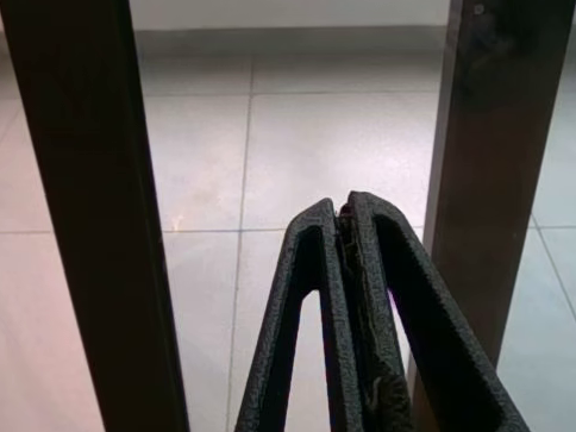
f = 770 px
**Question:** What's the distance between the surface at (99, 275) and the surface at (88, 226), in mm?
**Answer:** Around 54 mm, point to point.

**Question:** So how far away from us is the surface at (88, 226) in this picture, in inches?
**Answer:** Looks like 25.8 in.

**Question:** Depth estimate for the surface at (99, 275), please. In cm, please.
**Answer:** 68.7 cm, roughly.

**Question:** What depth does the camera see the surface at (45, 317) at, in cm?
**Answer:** Depth: 140.1 cm.

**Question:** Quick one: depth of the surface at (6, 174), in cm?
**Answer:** Depth: 178.4 cm.

